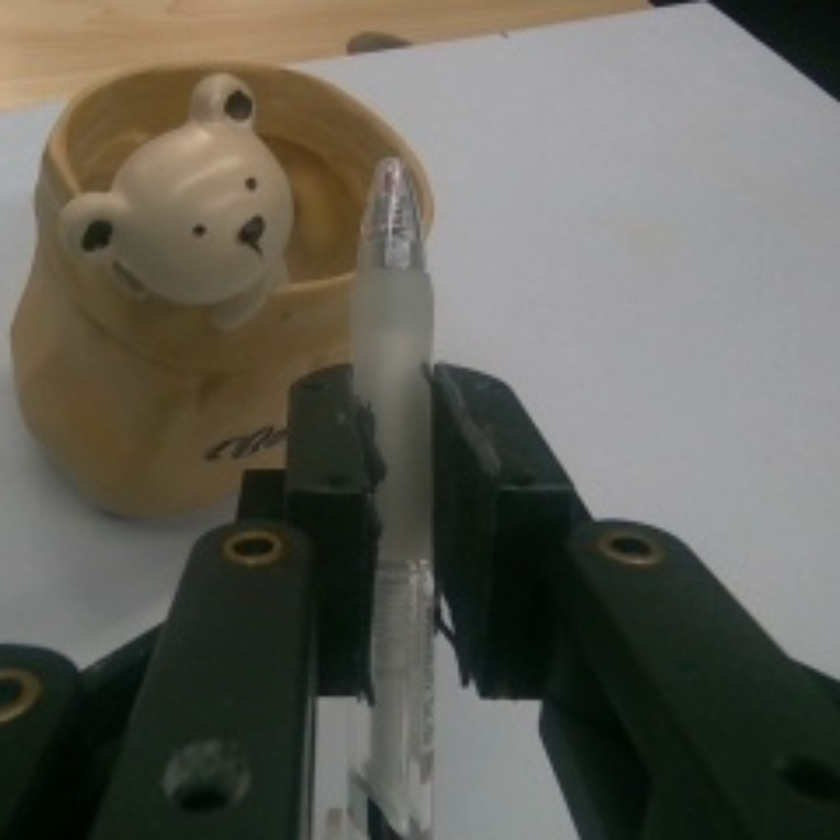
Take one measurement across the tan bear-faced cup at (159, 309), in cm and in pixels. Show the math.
True span ~ 10.1 cm
Opposite edges: (66, 470), (298, 74)
Span in the image = sqrt((298 - 66)**2 + (470 - 74)**2) = 459 px
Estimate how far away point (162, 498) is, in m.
0.171
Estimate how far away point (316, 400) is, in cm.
10.0
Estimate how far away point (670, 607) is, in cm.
6.5
